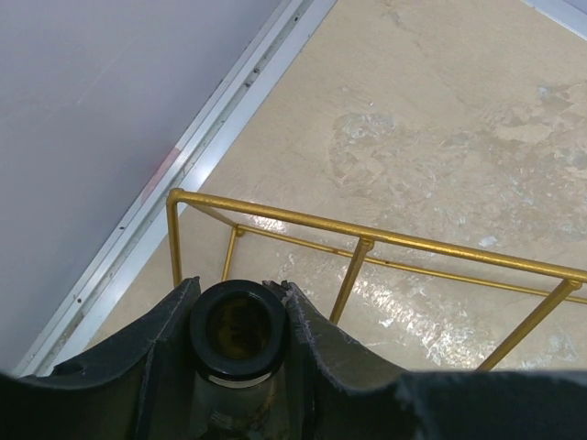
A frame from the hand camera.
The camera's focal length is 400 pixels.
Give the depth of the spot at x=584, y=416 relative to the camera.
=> It's 3.3 centimetres away.
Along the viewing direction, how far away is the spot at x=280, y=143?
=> 38.2 centimetres from the camera.
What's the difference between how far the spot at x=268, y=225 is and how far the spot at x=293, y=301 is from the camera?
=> I'd say 25.6 centimetres.
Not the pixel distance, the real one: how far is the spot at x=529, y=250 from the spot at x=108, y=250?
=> It comes to 40.7 centimetres.
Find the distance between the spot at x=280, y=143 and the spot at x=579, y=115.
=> I'd say 27.8 centimetres.
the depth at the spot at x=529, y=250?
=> 37.4 centimetres from the camera.
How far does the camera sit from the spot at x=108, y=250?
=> The spot at x=108, y=250 sits about 39.5 centimetres away.
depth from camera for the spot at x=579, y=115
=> Looks like 38.4 centimetres.
